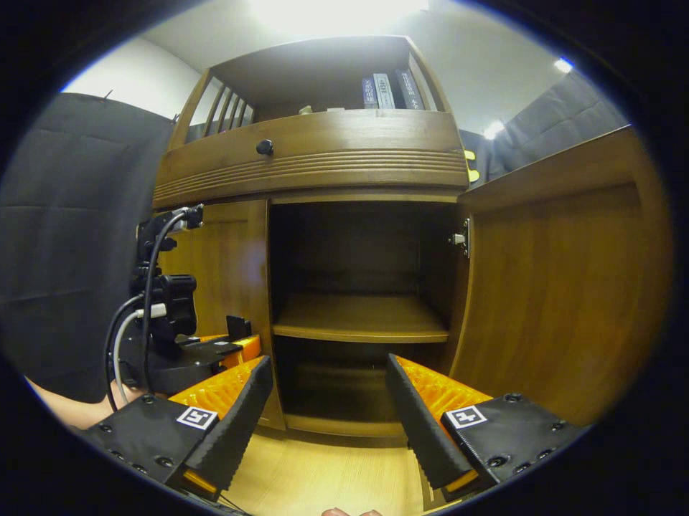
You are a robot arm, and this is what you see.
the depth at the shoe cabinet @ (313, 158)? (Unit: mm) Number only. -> 290
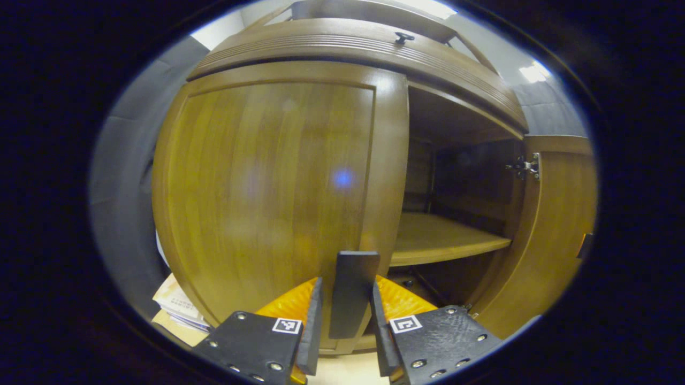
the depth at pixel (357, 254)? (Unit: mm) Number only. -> 103
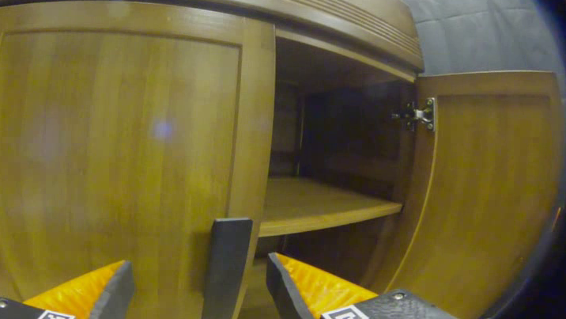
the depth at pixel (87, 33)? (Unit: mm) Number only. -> 109
